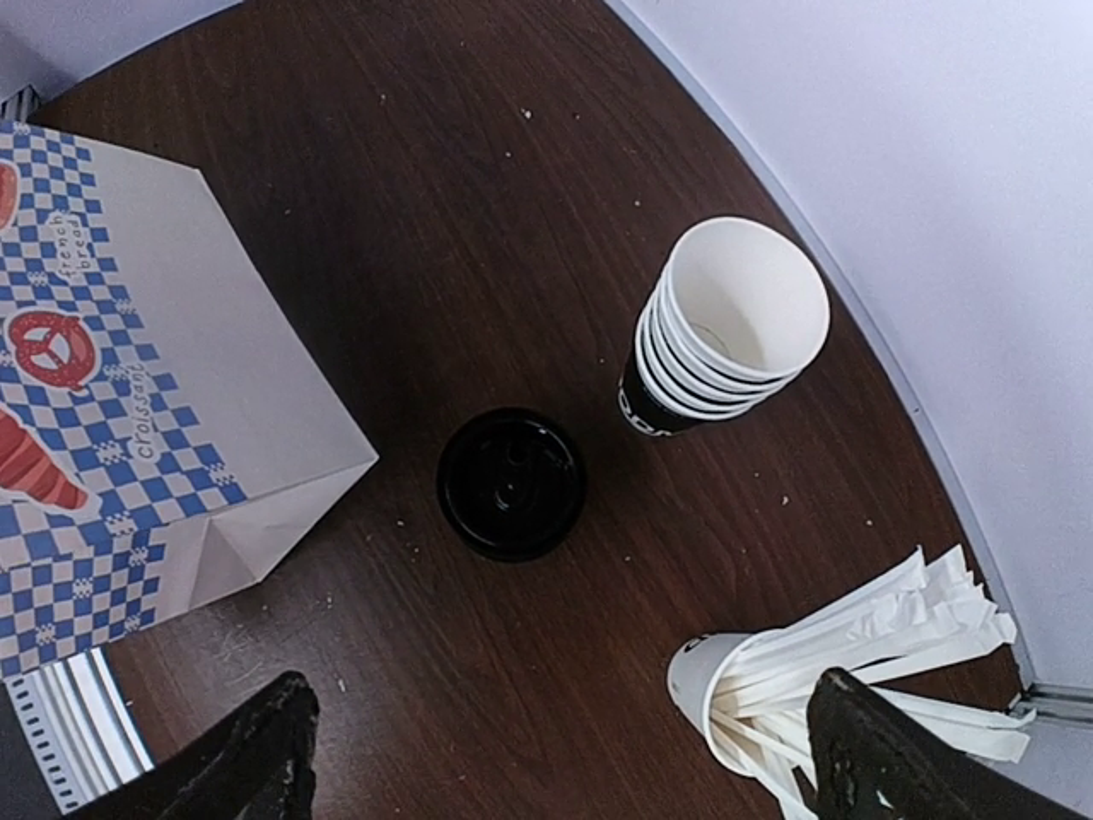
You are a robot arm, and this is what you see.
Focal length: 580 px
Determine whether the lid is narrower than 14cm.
Yes

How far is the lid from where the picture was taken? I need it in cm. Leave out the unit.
35.5

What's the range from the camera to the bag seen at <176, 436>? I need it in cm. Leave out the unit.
21.7

